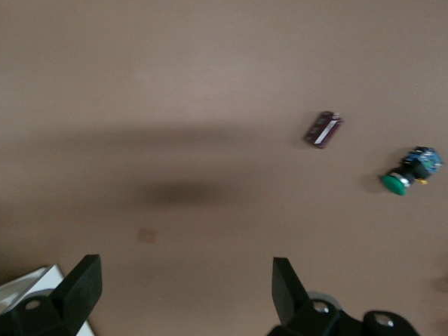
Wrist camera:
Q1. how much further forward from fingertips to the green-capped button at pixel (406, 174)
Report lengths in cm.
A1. About 27 cm.

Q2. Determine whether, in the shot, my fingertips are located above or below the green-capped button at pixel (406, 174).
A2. Below.

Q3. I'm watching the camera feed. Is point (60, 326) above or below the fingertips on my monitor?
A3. Below.

